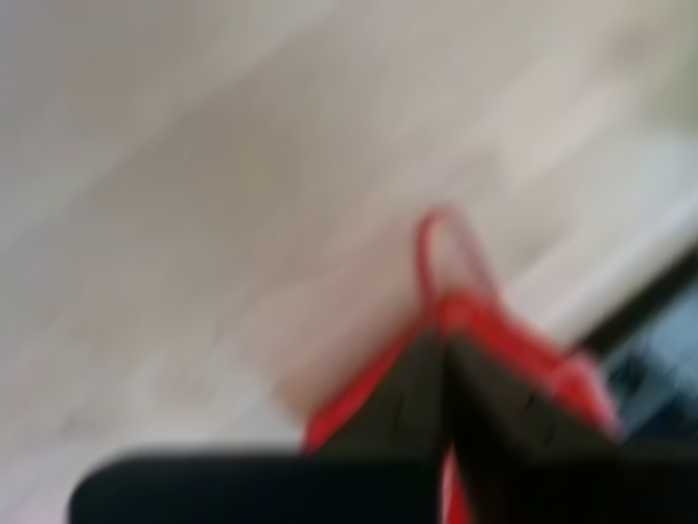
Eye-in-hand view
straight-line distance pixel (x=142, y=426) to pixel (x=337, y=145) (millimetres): 104
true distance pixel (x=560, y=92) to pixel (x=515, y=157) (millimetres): 24
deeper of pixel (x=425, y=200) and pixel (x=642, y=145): pixel (x=642, y=145)
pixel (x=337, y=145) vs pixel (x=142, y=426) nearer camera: pixel (x=337, y=145)
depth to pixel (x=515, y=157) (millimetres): 152
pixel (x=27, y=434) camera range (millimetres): 132
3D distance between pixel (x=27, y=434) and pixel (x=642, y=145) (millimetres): 231
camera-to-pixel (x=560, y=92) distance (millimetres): 142
